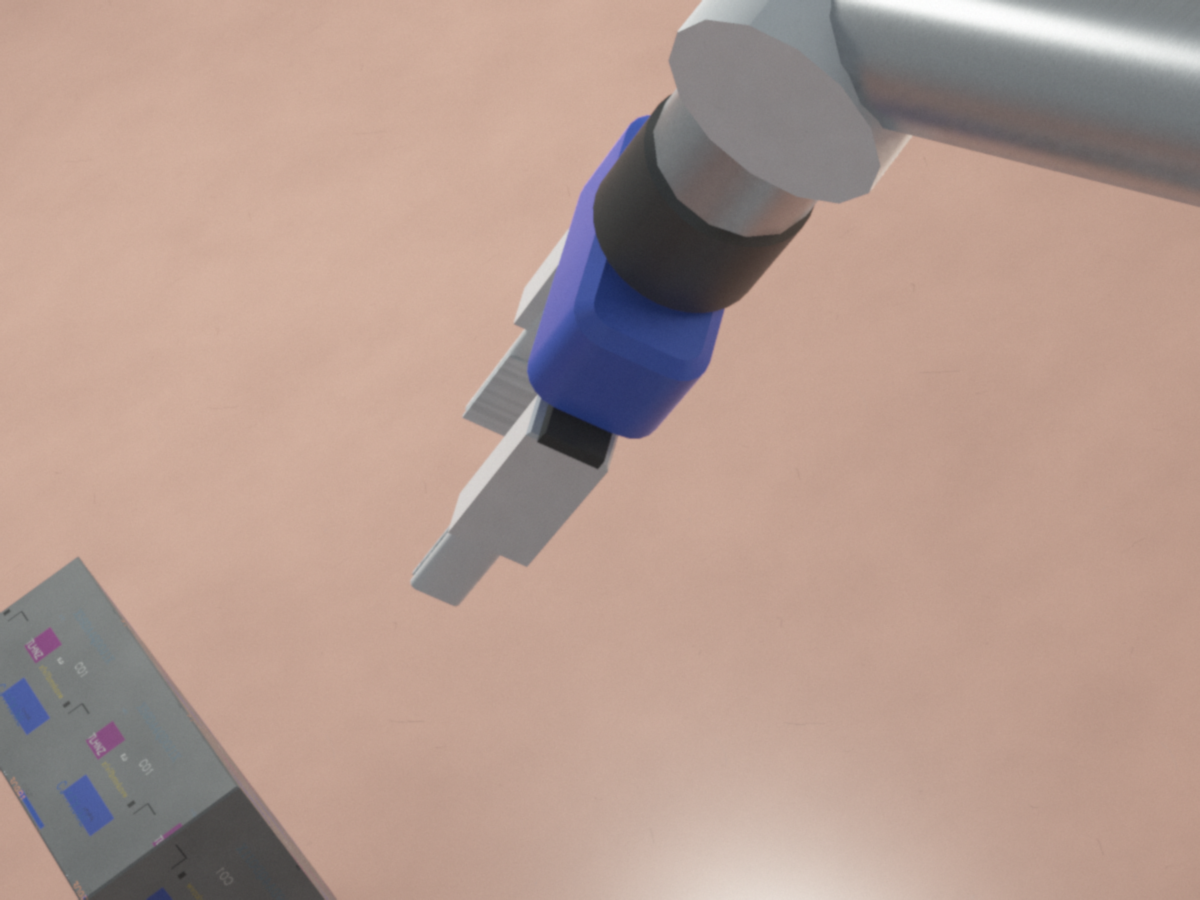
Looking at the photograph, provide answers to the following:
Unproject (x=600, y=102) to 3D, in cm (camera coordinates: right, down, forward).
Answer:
(0.0, -16.4, 175.2)

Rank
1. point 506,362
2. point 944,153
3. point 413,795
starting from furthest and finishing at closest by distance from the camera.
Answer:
point 944,153, point 413,795, point 506,362

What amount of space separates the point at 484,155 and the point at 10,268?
27.0 cm

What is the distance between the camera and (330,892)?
4.644 feet

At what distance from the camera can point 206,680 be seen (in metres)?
1.577

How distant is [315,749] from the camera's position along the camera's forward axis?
1516 millimetres

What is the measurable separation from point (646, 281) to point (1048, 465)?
43.4cm

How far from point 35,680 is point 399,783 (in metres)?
0.230

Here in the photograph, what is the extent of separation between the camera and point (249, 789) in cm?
132.3

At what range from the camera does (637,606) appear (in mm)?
1494

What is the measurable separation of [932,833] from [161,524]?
0.466 meters

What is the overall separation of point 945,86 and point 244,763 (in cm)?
70.1

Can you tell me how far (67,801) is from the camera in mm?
1237

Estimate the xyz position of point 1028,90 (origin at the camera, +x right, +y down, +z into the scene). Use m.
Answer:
(0.101, -0.085, 0.874)

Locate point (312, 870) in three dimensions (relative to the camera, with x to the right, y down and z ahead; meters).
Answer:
(-0.107, 0.157, 1.382)

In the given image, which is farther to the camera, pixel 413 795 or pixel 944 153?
pixel 944 153

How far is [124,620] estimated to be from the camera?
1309 mm

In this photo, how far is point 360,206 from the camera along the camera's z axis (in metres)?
1.776

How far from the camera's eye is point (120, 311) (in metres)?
1.800

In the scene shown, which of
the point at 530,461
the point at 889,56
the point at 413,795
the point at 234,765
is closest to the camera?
the point at 889,56

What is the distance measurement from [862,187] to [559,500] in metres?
0.181
